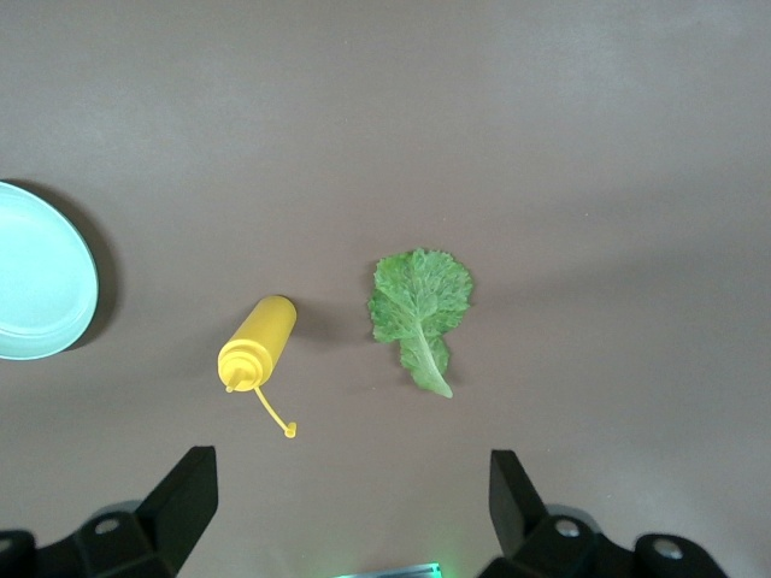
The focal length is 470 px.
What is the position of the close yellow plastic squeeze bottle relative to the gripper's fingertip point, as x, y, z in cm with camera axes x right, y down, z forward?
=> -10.2, -0.8, 21.5
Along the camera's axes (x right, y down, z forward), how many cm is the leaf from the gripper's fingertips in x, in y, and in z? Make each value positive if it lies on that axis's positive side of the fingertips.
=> 4.4, -4.8, 34.9
